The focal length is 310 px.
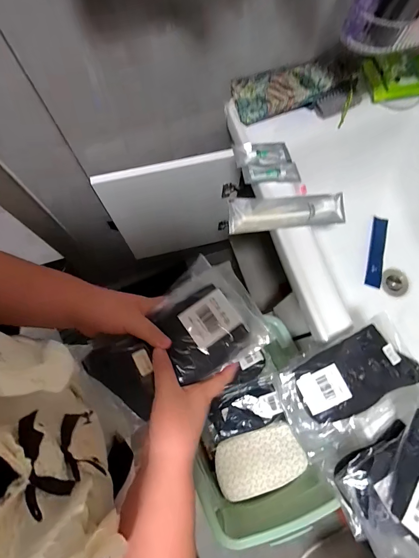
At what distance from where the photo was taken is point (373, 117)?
602 mm

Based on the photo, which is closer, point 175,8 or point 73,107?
point 175,8

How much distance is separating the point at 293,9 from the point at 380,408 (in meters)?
0.571

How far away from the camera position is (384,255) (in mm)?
672

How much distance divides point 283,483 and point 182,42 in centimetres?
80.8

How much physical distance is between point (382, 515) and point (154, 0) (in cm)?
63.1

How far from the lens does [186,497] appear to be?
0.270 meters

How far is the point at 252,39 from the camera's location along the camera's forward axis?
463mm

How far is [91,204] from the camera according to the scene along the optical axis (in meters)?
0.745

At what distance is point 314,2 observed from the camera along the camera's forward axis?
439 mm

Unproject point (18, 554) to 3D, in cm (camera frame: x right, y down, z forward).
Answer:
(-9.7, 14.1, 15.7)

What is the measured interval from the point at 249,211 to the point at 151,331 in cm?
25.9

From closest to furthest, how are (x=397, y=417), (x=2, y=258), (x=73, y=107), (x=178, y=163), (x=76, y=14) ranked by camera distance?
(x=2, y=258) → (x=76, y=14) → (x=397, y=417) → (x=73, y=107) → (x=178, y=163)

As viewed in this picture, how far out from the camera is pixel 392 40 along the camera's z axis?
0.398 m

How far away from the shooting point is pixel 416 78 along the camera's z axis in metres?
0.579

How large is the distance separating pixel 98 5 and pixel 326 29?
360mm

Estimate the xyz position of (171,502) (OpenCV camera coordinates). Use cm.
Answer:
(-3.2, 19.2, 26.4)

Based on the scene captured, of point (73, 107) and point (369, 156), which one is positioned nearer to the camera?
point (73, 107)

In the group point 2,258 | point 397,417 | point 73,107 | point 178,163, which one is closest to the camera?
point 2,258

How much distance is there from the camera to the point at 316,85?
0.549m

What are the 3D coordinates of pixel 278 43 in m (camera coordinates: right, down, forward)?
(0.110, -0.375, 0.490)

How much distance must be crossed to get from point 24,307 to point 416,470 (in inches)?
19.12

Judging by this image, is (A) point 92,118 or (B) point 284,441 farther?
(B) point 284,441
